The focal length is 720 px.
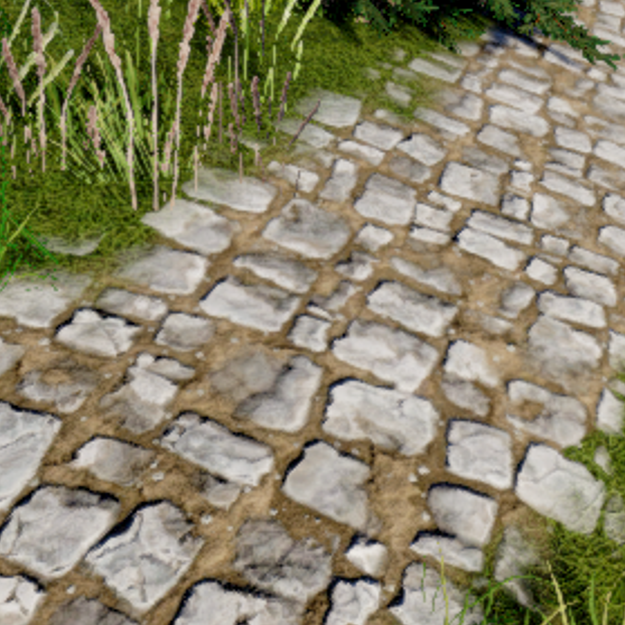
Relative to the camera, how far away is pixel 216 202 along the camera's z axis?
361cm

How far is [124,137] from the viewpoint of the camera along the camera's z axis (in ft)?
11.7

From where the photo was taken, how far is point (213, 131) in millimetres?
4046

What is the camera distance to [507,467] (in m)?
2.66

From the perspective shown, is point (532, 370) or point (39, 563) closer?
point (39, 563)

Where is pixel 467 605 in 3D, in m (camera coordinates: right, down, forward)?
(0.48, 0.86, 2.18)

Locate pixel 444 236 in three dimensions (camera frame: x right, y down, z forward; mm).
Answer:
(700, -403, 3638)

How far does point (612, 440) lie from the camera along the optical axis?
2.85 metres

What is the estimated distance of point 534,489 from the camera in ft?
8.61

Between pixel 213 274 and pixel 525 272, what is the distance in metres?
1.51

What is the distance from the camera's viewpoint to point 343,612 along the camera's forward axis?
2.20 metres

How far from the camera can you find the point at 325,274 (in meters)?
3.33

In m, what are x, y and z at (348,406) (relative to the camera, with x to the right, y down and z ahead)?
(0.16, 0.34, 2.79)

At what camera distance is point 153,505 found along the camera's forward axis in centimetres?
244

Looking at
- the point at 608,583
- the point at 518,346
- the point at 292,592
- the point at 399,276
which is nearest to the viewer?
the point at 292,592

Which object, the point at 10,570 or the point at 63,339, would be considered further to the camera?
the point at 63,339

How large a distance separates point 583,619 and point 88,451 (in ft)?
5.62

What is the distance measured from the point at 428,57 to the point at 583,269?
2356mm

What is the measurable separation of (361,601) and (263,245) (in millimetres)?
1716

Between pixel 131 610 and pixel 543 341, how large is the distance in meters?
1.93

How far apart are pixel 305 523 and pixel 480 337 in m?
1.19

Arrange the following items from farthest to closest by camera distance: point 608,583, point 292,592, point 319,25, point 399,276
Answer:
point 319,25 > point 399,276 > point 608,583 > point 292,592

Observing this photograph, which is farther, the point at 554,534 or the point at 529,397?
the point at 529,397
